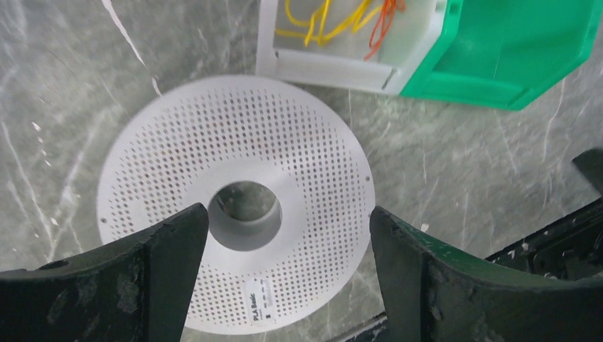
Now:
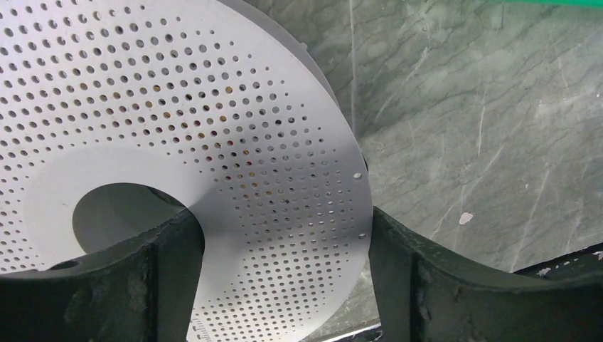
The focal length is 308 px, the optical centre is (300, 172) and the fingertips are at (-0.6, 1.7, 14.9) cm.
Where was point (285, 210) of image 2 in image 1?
[329, 199]
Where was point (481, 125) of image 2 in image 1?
[424, 164]
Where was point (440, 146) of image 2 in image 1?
[403, 178]
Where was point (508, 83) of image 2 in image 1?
[435, 141]
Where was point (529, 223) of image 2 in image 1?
[464, 231]
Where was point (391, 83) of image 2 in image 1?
[372, 140]
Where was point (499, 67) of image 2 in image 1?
[428, 132]
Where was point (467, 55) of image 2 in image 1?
[411, 126]
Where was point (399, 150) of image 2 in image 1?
[380, 181]
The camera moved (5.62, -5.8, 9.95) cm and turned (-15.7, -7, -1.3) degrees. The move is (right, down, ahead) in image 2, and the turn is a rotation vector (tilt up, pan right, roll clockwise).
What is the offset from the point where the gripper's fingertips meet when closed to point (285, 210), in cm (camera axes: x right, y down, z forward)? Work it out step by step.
In image 1: (329, 199)
Lens distortion: small
Corrected for the turn = (329, 199) rotated by (15.7, 7, 1.3) degrees = (369, 115)
Disparity in y = 115 - 210 = -95 px
Pixels from centre = 115 - 172 = -57 px
Depth = (focal length * move down - pixels from centre * move ahead) / disparity = (308 * (-5.8) - (-57) * 9.95) / (-95) = (-1786.4 - (-567.15)) / (-95) = -1219.25 / (-95) = 12.8 cm
Right of the camera = (x - centre x) * depth / focal length = (285 - 300) * 12.8 / 308 = -0.6 cm
Down from the camera = (y - centre y) * depth / focal length = (210 - 172) * 12.8 / 308 = 1.6 cm
Offset = (right, down, depth) - fingertips = (-0.6, 1.6, 12.8) - (-0.6, 1.7, 14.9) = (0.0, -0.1, -2.1) cm
Is that point where the fingertips would close? maybe
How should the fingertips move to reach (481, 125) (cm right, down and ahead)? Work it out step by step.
In image 1: (424, 164)
Lens distortion: small
Corrected for the turn = (424, 164) rotated by (15.7, 7, 1.3) degrees = (479, 77)
Disparity in y = 77 - 125 = -48 px
Pixels from centre = 77 - 172 = -95 px
Depth = (focal length * move down - pixels from centre * move ahead) / disparity = (308 * (-5.8) - (-95) * 9.95) / (-48) = (-1786.4 - (-945.25)) / (-48) = -841.15 / (-48) = 17.5 cm
Right of the camera = (x - centre x) * depth / focal length = (481 - 300) * 17.5 / 308 = 10.3 cm
Down from the camera = (y - centre y) * depth / focal length = (125 - 172) * 17.5 / 308 = -2.7 cm
Offset = (right, down, depth) - fingertips = (10.3, -2.7, 17.5) - (-0.6, 1.7, 14.9) = (10.9, -4.4, 2.6) cm
Is that point where the fingertips would close? no
